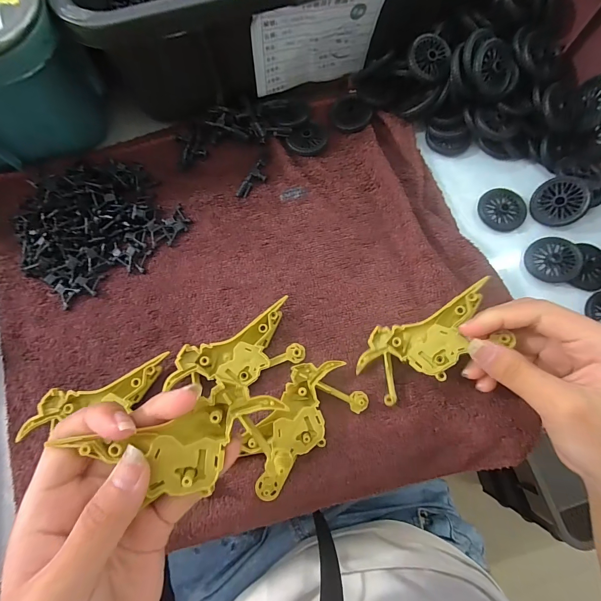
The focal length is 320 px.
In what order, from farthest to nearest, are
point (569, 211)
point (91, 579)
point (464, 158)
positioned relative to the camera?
1. point (464, 158)
2. point (569, 211)
3. point (91, 579)

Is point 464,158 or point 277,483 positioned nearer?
point 277,483

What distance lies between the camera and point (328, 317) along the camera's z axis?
24.8 centimetres

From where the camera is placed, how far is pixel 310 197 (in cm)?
27.3

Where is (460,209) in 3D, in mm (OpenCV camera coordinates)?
(138, -78, 274)

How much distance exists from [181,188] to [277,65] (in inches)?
5.17

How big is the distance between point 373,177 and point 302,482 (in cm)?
24.3

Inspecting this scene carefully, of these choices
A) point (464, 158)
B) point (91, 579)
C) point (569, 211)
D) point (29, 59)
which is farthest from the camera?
point (464, 158)

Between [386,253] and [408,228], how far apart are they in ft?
0.084

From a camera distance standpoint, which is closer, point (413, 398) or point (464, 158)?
point (413, 398)

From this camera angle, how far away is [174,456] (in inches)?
6.14

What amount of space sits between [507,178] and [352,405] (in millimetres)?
238

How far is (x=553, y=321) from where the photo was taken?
182 mm

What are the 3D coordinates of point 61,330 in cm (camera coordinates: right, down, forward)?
(-18.5, 2.3, 24.6)

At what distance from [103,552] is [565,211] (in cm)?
36.4

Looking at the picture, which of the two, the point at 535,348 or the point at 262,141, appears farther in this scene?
the point at 262,141

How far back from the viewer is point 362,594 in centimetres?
27.2

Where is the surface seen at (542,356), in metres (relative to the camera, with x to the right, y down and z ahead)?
(0.158, 0.037, 0.207)

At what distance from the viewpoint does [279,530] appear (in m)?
0.324

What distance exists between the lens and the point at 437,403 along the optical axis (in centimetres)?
22.5

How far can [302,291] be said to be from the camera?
0.829 ft

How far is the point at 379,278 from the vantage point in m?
0.255

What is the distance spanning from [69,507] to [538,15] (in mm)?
443
